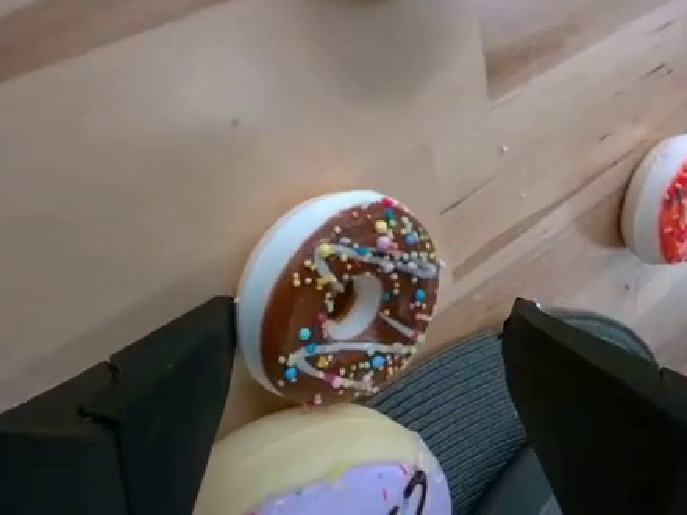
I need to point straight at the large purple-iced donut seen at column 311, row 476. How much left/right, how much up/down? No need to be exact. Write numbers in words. left: one centimetre, down: two centimetres
